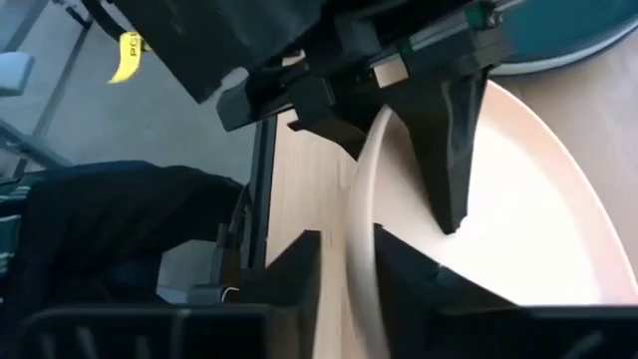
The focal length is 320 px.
Give me the depth of the spot at pixel x=181, y=71. Roughly is fine. about 4 inches
From the camera, how far is the spot at pixel x=542, y=132? Roughly is fine. about 7 inches
Who's farther from the camera here, the spot at pixel x=287, y=252 or the spot at pixel x=625, y=83? the spot at pixel x=625, y=83
Depth comparison between the spot at pixel x=343, y=117 and the spot at pixel x=307, y=292: which is farther? the spot at pixel x=343, y=117
Does the spot at pixel x=450, y=18 lie beyond 2 inches of the camera? yes
